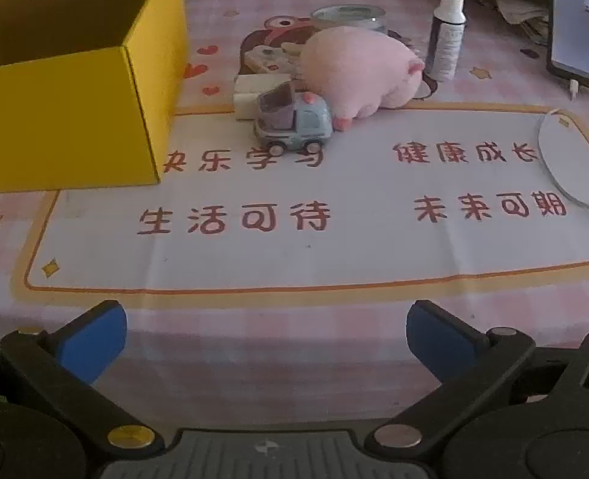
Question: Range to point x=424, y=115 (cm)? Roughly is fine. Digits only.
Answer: 40

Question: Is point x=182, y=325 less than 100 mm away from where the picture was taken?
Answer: no

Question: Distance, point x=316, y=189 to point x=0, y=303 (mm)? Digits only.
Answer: 243

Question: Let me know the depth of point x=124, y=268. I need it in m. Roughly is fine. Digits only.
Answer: 0.28

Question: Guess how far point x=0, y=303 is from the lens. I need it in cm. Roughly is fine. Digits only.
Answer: 26

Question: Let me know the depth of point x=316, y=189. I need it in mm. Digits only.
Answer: 333

